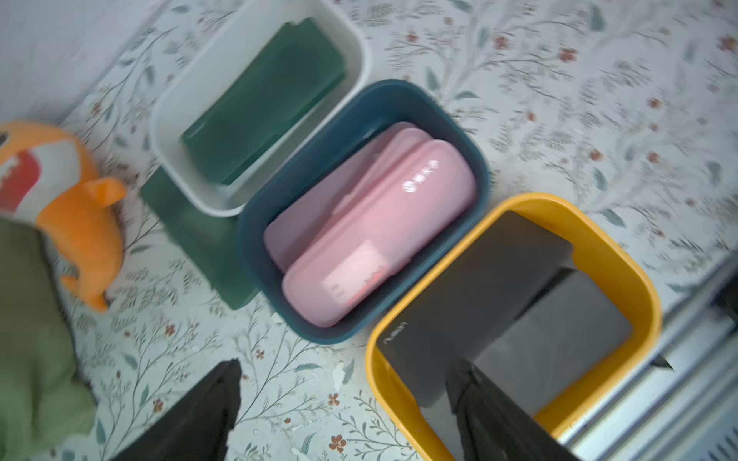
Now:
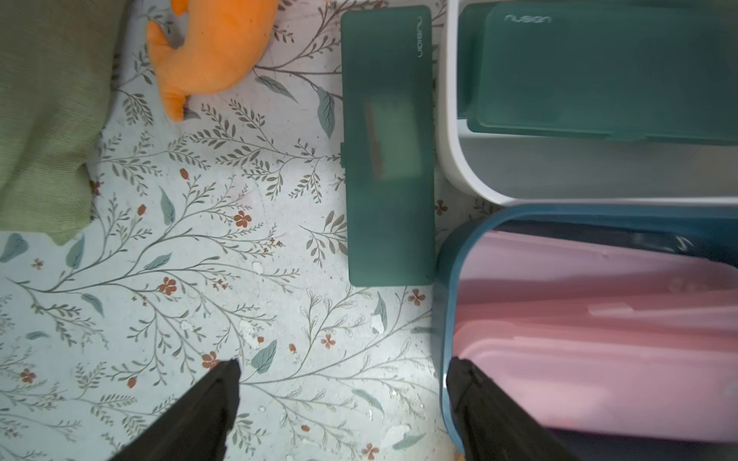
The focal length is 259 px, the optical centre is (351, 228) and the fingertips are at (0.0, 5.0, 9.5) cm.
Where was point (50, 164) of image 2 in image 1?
[52, 389]
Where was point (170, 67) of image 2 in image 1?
[82, 288]
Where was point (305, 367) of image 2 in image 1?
[260, 382]
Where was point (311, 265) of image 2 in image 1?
[220, 320]
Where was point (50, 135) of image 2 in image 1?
[43, 373]
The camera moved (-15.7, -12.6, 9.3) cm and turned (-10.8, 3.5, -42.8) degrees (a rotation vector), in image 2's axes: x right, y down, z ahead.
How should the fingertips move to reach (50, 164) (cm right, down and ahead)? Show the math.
Match in image 1: (52, 389)
Lens distortion: small, but non-square pixels can throw off triangulation
Estimated depth ~ 19.3 cm
Right of the camera ~ -22.6 cm
Down from the camera ~ -4.5 cm
From the fingertips = (right, down, depth) - fingertips = (-22.6, -4.5, 19.3) - (0.0, 5.0, 9.5) = (-22.6, -9.5, 9.8) cm
Is that point where the fingertips would close? no
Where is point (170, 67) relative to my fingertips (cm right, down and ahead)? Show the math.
Match in image 1: (82, 288)
Lens distortion: small
Without the rotation = (82, 288) rotated by (10.8, -3.5, 42.8) degrees = (87, 18)
Parallax in x = 87 - 170 = -83 px
Pixels from centre = 87 - 351 = -264 px
Depth = (focal length * move right - pixels from centre * move ahead) / parallax = (259 * (-15.7) - (-264) * 9.3) / (-83) = (-4066.3 - (-2455.2)) / (-83) = -1611.1 / (-83) = 19.4 cm
Right of the camera ~ -13.6 cm
Down from the camera ~ -11.4 cm
From the fingertips = (right, down, depth) - fingertips = (-13.6, -11.4, 19.4) - (0.0, 5.0, 9.5) = (-13.6, -16.4, 9.9) cm
Is that point where the fingertips would close? no
